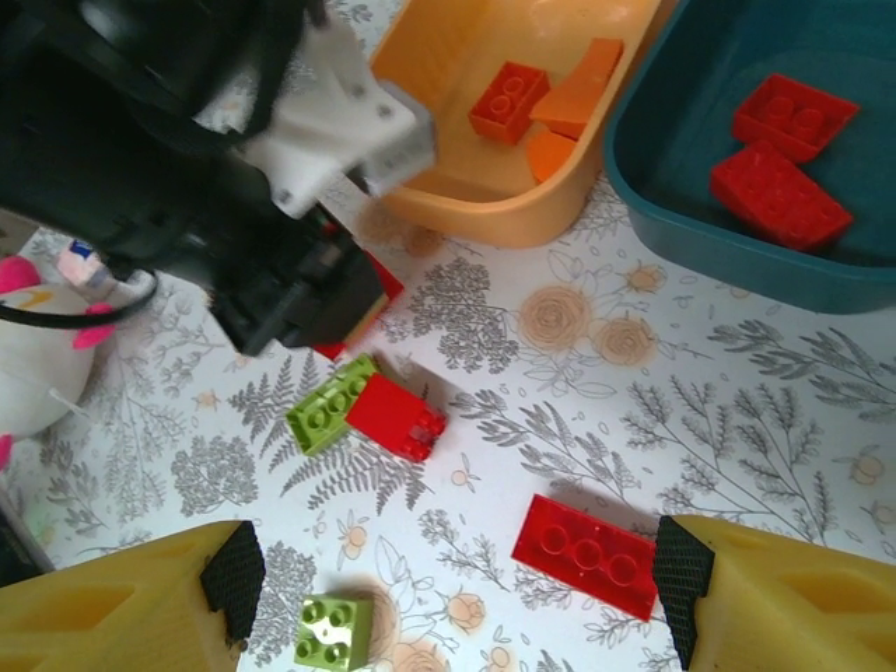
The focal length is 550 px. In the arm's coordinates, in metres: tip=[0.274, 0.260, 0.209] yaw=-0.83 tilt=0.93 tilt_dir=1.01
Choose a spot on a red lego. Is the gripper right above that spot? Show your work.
Red lego: pixel (598, 559)
Spot straight below the gripper: (587, 571)
Gap right in the image: about 0.005 m
Gap up in the image: about 0.004 m
Image right, in the arm's axes = (cos(yaw), sin(yaw)) = (cos(-0.83), sin(-0.83)) = (0.675, -0.738)
Image up, in the arm's axes = (-sin(yaw), cos(yaw)) = (0.738, 0.675)
Move = gap right * image right + gap up * image up = 0.005 * (0.675, -0.738) + 0.004 * (0.738, 0.675) = (0.006, -0.001) m
Goal = tip + move = (0.274, 0.260) + (0.006, -0.001) = (0.280, 0.259) m
Length of the move = sqrt(0.006^2 + (-0.001)^2) = 0.006 m
Lined up (within 0.02 m)? 0.006 < 0.02, so yes
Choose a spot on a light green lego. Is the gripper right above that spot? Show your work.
Light green lego: pixel (333, 626)
Spot straight below the gripper: (587, 571)
Gap right in the image: about -0.126 m
Gap up in the image: about -0.022 m
Image right, in the arm's axes = (cos(yaw), sin(yaw)) = (cos(-0.83), sin(-0.83)) = (0.675, -0.738)
Image up, in the arm's axes = (-sin(yaw), cos(yaw)) = (0.738, 0.675)
Move = gap right * image right + gap up * image up = -0.126 * (0.675, -0.738) + (-0.022) * (0.738, 0.675) = (-0.101, 0.078) m
Goal = tip + move = (0.274, 0.260) + (-0.101, 0.078) = (0.173, 0.338) m
Length of the move = sqrt((-0.101)^2 + 0.078^2) = 0.128 m
Lined up (within 0.02 m)? 0.128 >= 0.02, so no
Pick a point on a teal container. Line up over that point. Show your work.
Teal container: pixel (717, 49)
Spot straight below the gripper: (587, 571)
Gap right in the image: about 0.113 m
Gap up in the image: about 0.287 m
Image right, in the arm's axes = (cos(yaw), sin(yaw)) = (cos(-0.83), sin(-0.83)) = (0.675, -0.738)
Image up, in the arm's axes = (-sin(yaw), cos(yaw)) = (0.738, 0.675)
Move = gap right * image right + gap up * image up = 0.113 * (0.675, -0.738) + 0.287 * (0.738, 0.675) = (0.288, 0.110) m
Goal = tip + move = (0.274, 0.260) + (0.288, 0.110) = (0.562, 0.370) m
Length of the move = sqrt(0.288^2 + 0.110^2) = 0.308 m
Lined up already (within 0.02 m)? 0.308 >= 0.02, so no
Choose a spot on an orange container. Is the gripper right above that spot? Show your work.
Orange container: pixel (443, 49)
Spot straight below the gripper: (587, 571)
Gap right in the image: about -0.059 m
Gap up in the image: about 0.350 m
Image right, in the arm's axes = (cos(yaw), sin(yaw)) = (cos(-0.83), sin(-0.83)) = (0.675, -0.738)
Image up, in the arm's axes = (-sin(yaw), cos(yaw)) = (0.738, 0.675)
Move = gap right * image right + gap up * image up = -0.059 * (0.675, -0.738) + 0.350 * (0.738, 0.675) = (0.218, 0.280) m
Goal = tip + move = (0.274, 0.260) + (0.218, 0.280) = (0.492, 0.540) m
Length of the move = sqrt(0.218^2 + 0.280^2) = 0.355 m
Lined up (within 0.02 m)? 0.355 >= 0.02, so no
